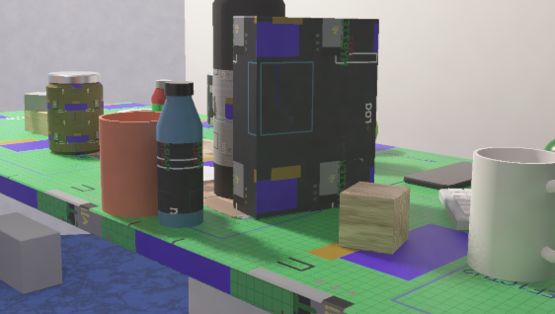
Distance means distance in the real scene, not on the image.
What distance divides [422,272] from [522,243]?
0.09m

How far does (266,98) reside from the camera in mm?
719

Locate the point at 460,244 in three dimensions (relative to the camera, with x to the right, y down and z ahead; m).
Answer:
(0.179, 0.086, 0.662)

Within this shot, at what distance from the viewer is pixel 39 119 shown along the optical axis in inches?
50.03

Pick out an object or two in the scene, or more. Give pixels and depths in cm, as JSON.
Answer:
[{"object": "phone", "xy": [443, 177], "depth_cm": 91.3}, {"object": "box", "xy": [302, 112], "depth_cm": 74.4}, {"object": "bottle", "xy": [180, 158], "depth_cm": 69.9}]

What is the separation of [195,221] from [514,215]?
32.5 cm

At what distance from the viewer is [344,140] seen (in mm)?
777

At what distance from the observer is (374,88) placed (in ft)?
2.58

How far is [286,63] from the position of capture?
72.4cm

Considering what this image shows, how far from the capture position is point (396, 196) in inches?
24.76

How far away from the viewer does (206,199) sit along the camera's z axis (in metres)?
0.82

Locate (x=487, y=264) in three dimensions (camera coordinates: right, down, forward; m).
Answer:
(0.180, 0.092, 0.578)

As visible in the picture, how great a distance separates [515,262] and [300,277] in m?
0.18

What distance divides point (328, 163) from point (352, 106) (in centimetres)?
7.1

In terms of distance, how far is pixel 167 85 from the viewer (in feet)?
2.29
